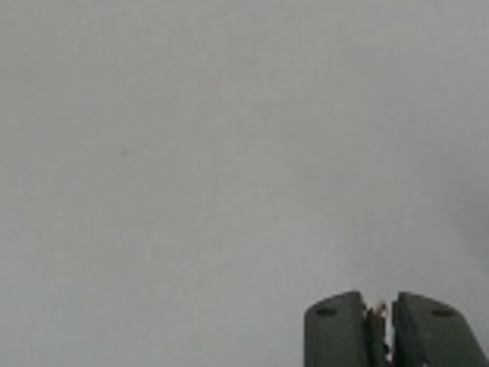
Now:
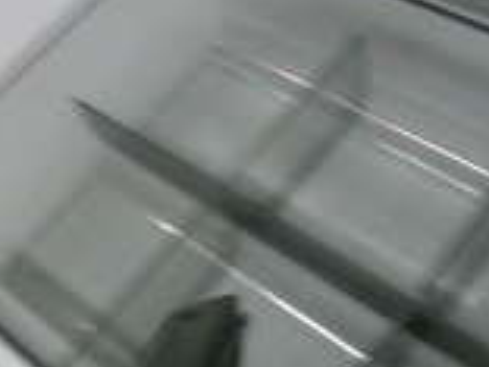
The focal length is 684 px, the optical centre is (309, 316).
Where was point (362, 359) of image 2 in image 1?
out of view
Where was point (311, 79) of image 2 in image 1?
out of view
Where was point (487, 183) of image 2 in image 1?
out of view
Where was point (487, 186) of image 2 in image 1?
out of view
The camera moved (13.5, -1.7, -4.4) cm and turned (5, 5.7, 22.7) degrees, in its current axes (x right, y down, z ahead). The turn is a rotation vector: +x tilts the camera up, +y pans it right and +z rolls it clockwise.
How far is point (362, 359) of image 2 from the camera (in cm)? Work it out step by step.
In image 1: out of view, so can't triangulate
Estimated depth ≈ 17.5 cm
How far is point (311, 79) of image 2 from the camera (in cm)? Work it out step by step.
In image 1: out of view, so can't triangulate
Estimated depth ≈ 21.5 cm
